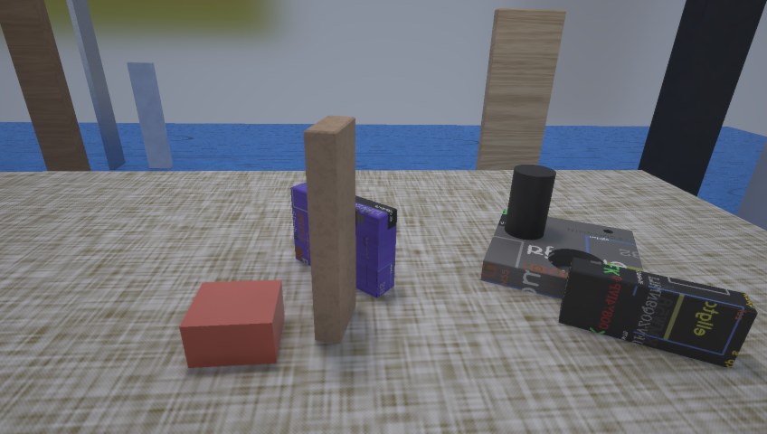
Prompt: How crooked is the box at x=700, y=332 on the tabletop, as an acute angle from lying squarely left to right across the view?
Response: roughly 25°

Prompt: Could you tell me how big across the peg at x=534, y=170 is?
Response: roughly 1.1 inches

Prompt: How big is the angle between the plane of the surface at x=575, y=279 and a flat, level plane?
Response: roughly 90°

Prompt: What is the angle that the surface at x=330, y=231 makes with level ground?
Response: roughly 90°

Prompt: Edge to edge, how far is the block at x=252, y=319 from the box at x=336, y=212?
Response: roughly 0.7 inches

